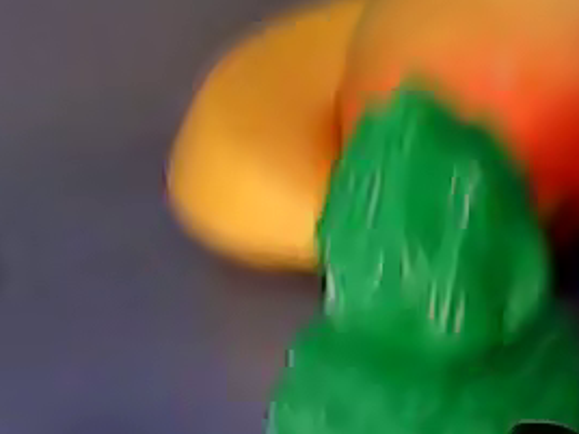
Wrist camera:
The scene depth at the pineapple seen at column 428, row 413 is 15.8cm.
In the real scene, pixel column 61, row 50 and the pineapple seen at column 428, row 413 are separated by 19.7cm, point to point.
The picture puts pixel column 379, row 255 at a depth of 15.6cm.
In camera coordinates, pixel column 443, row 327 has a depth of 15.5cm.
